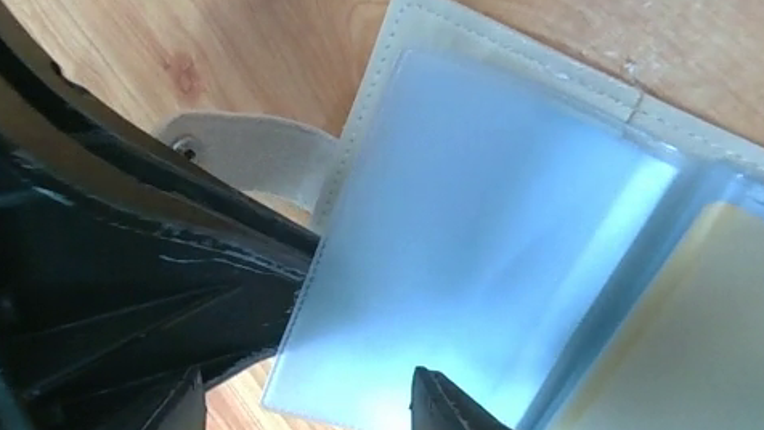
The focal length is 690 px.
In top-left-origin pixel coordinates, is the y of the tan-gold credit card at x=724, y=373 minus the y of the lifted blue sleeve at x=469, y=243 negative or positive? positive
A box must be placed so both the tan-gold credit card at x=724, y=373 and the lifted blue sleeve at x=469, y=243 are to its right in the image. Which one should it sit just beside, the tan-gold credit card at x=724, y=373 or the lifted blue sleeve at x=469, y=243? the lifted blue sleeve
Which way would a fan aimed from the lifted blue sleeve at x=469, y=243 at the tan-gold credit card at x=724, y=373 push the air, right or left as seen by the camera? right
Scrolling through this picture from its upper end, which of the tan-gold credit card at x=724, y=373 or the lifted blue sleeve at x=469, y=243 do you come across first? the lifted blue sleeve
